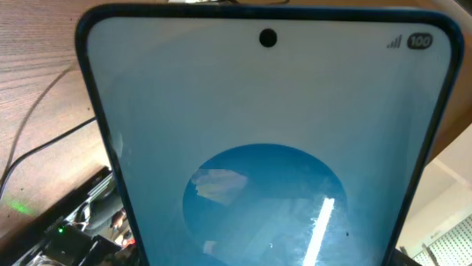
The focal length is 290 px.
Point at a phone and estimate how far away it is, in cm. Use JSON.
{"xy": [267, 106], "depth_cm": 7.0}
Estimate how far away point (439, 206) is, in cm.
302.7
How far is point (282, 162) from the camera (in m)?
0.077
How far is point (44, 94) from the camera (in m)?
0.307
